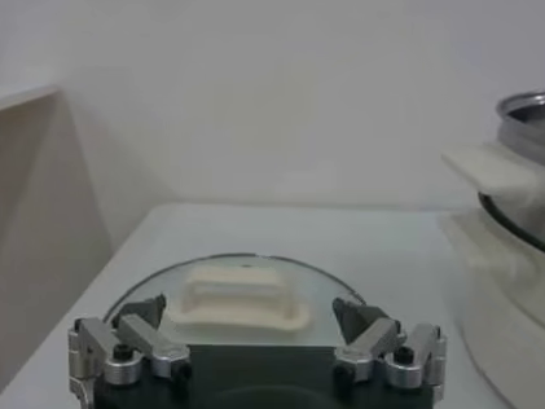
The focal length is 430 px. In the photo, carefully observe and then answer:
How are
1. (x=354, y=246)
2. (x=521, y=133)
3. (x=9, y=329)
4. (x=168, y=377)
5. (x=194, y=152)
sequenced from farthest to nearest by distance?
(x=9, y=329) → (x=194, y=152) → (x=354, y=246) → (x=521, y=133) → (x=168, y=377)

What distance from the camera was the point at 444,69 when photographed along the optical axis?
604 millimetres

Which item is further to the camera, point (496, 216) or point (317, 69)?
point (317, 69)

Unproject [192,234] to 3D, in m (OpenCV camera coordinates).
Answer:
(-0.116, 0.043, 0.603)

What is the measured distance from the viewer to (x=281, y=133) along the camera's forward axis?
0.656 meters

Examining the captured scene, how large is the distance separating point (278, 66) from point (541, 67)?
35.0 cm

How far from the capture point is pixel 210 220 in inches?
25.21

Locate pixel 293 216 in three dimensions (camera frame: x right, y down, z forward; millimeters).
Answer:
(29, 18, 649)

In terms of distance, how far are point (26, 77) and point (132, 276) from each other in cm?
39.8

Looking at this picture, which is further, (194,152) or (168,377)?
(194,152)

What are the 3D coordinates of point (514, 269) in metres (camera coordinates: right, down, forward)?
(0.161, 0.044, 0.299)

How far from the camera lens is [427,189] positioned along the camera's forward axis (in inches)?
26.50

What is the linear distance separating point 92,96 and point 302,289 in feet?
1.482

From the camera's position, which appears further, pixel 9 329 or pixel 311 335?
pixel 9 329

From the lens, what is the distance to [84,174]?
0.713 meters

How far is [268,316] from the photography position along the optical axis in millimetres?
397

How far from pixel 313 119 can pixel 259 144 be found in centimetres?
9.1

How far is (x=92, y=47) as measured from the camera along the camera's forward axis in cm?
62.6

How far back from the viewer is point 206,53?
2.025 feet

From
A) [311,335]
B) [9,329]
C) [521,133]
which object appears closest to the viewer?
[521,133]

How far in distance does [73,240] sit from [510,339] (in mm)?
705

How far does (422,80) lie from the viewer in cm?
61.2

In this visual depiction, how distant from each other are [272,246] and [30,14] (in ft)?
1.660
